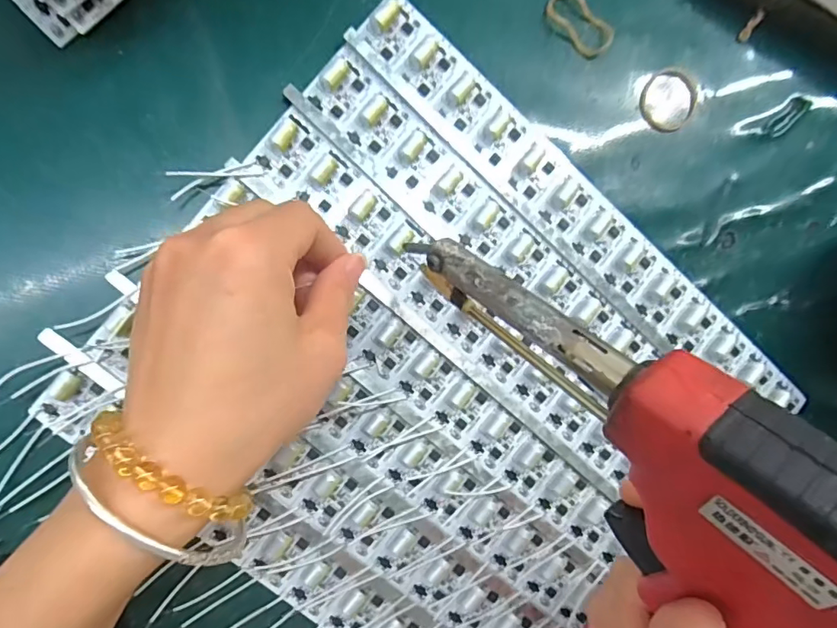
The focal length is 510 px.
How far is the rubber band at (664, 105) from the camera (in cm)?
25.2
